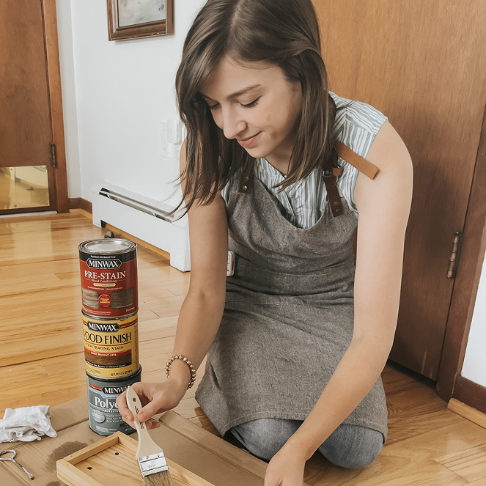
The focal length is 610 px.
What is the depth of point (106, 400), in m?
1.098
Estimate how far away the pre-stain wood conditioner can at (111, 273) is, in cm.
102.5
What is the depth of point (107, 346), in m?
1.056
